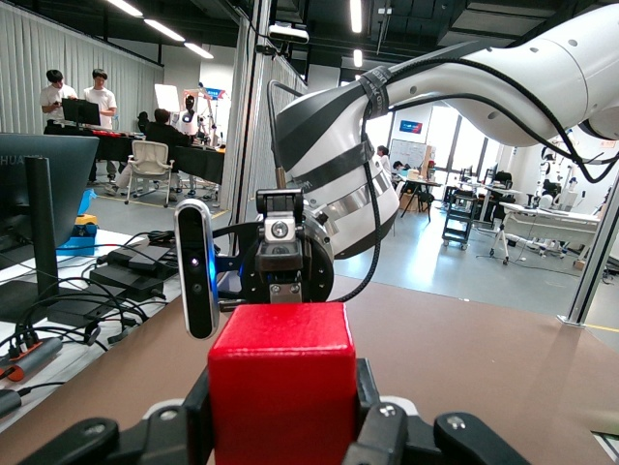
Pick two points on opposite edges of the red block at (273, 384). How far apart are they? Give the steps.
True span ≈ 5.0 cm
Edge pixels: (209, 384), (356, 384)
Apparent span = 356 − 209 = 147 px
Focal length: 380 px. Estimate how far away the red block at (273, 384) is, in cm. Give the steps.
Depth = focal length × true span ÷ apparent span = 380 × 5.0 ÷ 147 = 12.9 cm
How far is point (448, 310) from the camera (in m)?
1.214
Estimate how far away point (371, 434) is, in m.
0.103
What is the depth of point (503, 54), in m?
0.408
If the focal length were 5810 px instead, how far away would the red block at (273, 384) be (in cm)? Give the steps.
Depth = focal length × true span ÷ apparent span = 5810 × 5.0 ÷ 147 = 197.6 cm
